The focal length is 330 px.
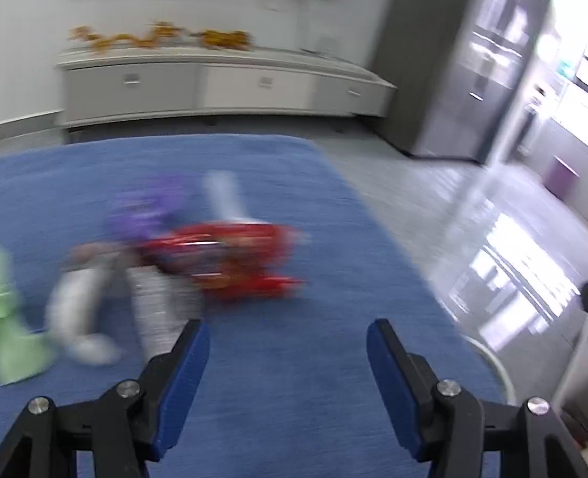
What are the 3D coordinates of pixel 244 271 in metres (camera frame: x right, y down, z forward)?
(-0.036, 0.024, 0.237)

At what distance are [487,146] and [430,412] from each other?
2.792 meters

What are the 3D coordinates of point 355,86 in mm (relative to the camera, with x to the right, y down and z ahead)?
(366, -896, 1737)

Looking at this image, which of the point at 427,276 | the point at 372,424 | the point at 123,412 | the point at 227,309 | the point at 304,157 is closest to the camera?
the point at 123,412

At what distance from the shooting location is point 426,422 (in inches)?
2.65

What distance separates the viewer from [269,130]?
170.8 centimetres

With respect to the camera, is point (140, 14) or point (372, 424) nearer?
point (372, 424)

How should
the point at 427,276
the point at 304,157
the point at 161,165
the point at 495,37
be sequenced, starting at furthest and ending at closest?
1. the point at 495,37
2. the point at 427,276
3. the point at 304,157
4. the point at 161,165

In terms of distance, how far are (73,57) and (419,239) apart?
1.668 metres

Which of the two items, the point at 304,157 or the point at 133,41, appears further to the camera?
the point at 133,41

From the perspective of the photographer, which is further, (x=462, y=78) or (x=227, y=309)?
(x=462, y=78)

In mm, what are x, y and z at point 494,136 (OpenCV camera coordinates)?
(1625, -826, 2173)

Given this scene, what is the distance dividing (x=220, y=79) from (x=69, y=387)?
145.5 centimetres

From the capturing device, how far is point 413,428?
0.223 ft

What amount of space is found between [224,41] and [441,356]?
5.231 feet

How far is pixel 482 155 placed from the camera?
2.306m

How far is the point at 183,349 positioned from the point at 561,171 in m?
3.908

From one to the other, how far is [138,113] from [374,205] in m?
1.126

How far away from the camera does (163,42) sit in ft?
4.035

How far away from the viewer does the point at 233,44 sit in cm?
138.0

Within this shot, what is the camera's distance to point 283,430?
0.655 feet

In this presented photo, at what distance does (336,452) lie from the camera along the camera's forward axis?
19.4 cm

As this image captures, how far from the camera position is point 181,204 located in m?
0.345
